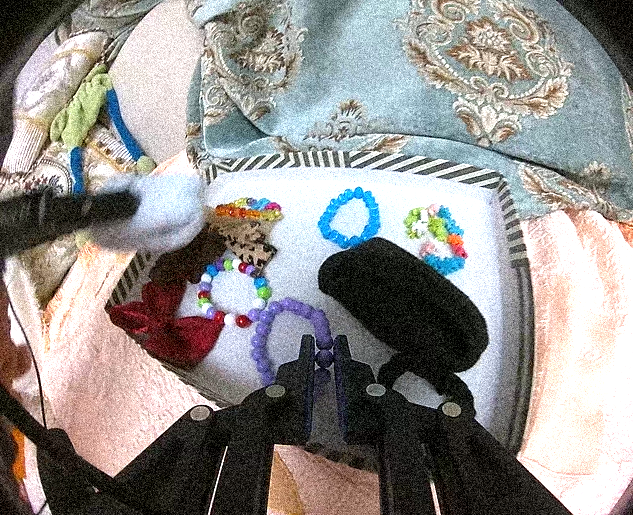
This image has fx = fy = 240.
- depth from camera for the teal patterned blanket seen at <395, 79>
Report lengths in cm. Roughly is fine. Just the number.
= 20
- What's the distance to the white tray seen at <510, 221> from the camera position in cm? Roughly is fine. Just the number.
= 14
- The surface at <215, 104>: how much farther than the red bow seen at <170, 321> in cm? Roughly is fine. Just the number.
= 11
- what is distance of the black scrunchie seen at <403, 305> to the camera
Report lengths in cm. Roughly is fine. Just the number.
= 12
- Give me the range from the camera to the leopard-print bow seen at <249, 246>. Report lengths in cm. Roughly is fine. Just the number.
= 20
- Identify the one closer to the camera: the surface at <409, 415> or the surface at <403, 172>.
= surface at <409, 415>
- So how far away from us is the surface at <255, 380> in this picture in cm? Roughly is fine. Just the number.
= 15
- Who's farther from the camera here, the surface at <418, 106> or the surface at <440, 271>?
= surface at <418, 106>
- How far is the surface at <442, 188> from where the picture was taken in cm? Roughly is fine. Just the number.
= 20
